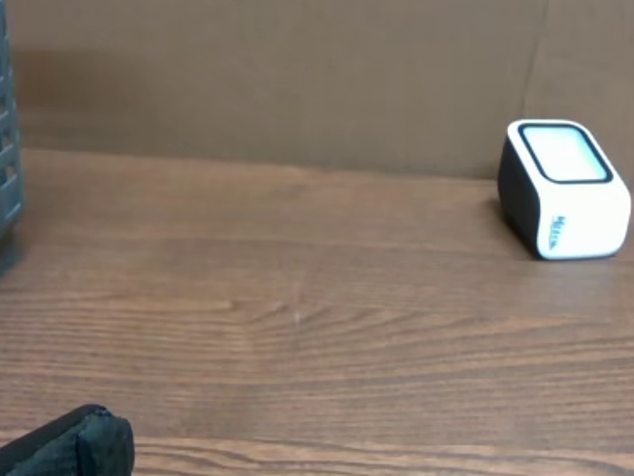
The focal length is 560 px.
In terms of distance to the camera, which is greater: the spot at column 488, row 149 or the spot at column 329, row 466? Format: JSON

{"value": "spot at column 488, row 149"}

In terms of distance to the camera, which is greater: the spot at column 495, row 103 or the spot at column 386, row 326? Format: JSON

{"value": "spot at column 495, row 103"}

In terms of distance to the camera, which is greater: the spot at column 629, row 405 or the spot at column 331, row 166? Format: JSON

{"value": "spot at column 331, row 166"}

